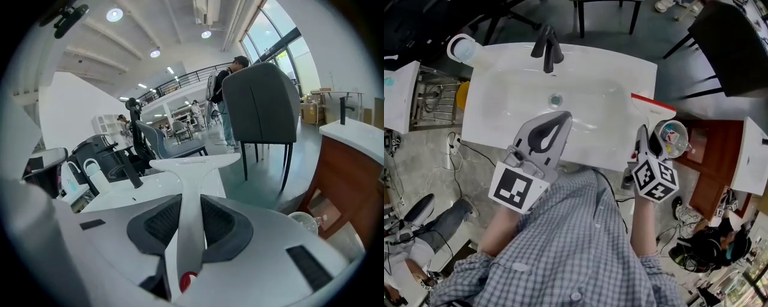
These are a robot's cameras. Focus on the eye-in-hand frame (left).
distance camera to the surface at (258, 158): 951 mm
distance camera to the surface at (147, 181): 378 mm
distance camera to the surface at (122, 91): 4216 mm
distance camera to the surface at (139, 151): 868 mm
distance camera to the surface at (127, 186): 377 mm
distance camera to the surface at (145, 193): 305 mm
